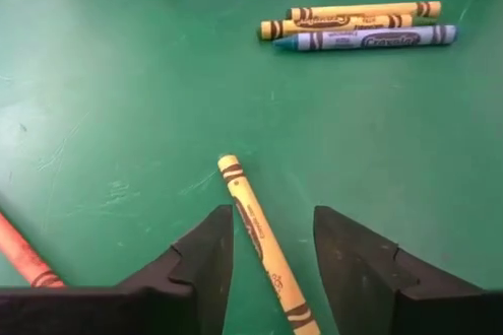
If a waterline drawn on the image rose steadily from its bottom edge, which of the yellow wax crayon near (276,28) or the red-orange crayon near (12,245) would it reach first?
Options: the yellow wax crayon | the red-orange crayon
the red-orange crayon
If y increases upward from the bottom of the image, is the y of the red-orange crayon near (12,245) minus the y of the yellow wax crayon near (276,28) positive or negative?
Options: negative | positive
negative
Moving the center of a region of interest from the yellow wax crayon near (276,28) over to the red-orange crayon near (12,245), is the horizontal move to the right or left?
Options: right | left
left
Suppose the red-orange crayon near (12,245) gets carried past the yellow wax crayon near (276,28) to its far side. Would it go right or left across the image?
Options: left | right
right
